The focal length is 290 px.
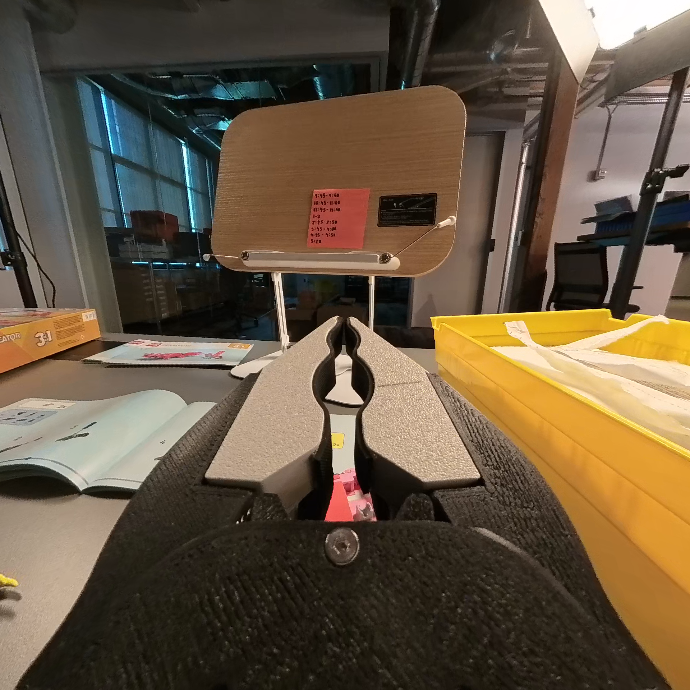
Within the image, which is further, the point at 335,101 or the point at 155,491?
the point at 335,101

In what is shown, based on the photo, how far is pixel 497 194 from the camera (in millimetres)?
3515

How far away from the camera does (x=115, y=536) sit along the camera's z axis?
5.5 cm

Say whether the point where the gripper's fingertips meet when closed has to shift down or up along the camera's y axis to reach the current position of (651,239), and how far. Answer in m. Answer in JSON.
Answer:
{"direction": "up", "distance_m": 0.591}

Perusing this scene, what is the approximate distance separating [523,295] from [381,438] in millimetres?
2952

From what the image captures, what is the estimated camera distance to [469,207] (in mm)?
3658

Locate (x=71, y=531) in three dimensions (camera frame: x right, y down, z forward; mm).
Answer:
(-162, 111, 172)

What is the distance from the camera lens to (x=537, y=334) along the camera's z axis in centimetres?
34.0

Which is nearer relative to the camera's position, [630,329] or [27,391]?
[630,329]

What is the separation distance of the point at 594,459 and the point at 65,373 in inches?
22.56

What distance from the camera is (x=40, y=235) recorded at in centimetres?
267.0

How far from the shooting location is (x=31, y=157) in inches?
98.48

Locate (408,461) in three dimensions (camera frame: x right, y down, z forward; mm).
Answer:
(15, 28, 68)

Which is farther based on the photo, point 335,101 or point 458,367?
point 335,101

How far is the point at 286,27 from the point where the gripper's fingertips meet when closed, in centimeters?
323.5

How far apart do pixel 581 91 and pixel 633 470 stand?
4.245 meters

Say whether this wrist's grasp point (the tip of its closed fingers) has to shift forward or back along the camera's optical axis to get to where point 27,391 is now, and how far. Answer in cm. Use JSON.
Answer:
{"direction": "forward", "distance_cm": 19.7}

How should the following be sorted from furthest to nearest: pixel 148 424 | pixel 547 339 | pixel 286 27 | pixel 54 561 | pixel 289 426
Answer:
pixel 286 27
pixel 547 339
pixel 148 424
pixel 54 561
pixel 289 426

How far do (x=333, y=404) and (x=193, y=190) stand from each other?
19.257 feet

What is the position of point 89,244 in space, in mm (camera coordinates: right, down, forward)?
(-2561, -1010, 2899)

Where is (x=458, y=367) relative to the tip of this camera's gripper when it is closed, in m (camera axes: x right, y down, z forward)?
(0.108, 0.034, 0.120)

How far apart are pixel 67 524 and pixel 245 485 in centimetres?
20.2

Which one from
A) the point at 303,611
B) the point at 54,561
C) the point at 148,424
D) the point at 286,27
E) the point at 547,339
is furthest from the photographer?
the point at 286,27

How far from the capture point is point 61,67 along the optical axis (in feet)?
7.994

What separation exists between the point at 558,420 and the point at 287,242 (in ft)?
1.173

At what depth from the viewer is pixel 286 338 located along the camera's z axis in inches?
18.83

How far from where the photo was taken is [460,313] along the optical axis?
404.1 centimetres
